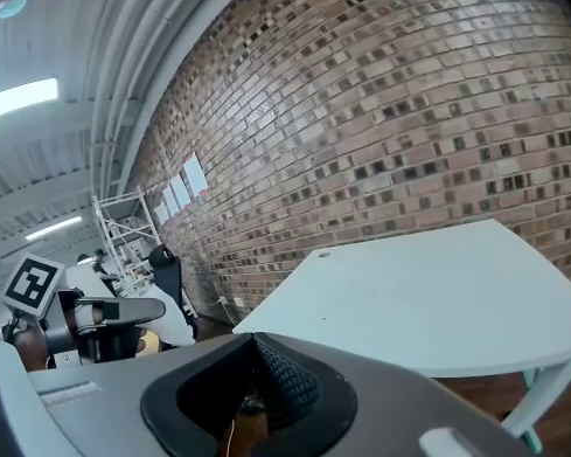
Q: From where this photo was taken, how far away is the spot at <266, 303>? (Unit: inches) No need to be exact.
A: roughly 21in
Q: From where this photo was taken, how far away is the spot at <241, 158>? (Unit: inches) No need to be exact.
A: roughly 39in
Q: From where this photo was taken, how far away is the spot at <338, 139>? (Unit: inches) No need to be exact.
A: roughly 28in
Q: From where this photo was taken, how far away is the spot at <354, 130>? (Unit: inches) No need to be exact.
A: roughly 27in
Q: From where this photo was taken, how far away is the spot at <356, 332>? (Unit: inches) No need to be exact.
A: roughly 12in
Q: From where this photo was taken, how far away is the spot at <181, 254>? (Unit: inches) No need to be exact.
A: roughly 68in
